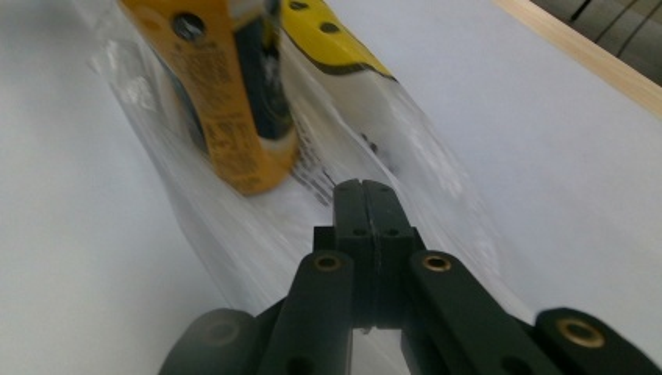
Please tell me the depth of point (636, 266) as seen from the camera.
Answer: 19.3 cm.
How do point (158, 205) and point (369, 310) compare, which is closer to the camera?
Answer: Point (369, 310).
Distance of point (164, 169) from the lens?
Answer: 21.1 cm.
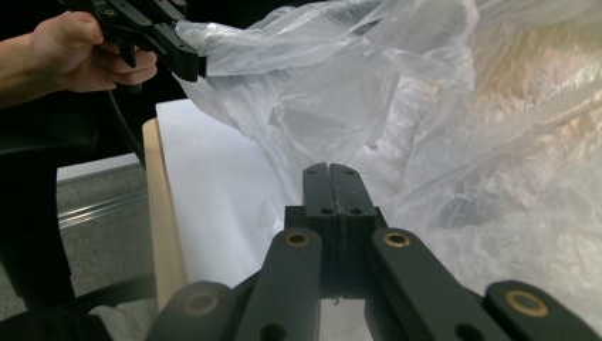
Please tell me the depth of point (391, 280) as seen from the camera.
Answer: 5.9 cm.
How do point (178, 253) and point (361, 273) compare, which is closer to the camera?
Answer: Point (361, 273).
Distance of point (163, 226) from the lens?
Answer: 31.1 cm.
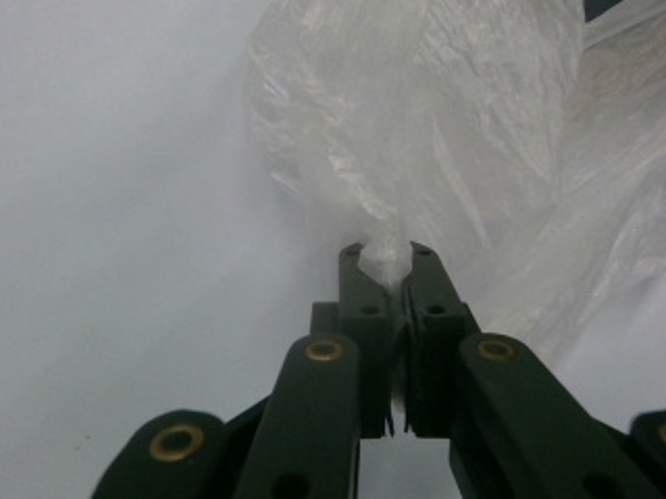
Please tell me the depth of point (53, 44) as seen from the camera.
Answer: 18.3 cm.
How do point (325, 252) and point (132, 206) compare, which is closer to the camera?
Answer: Point (325, 252).
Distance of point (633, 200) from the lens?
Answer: 16.6 cm.
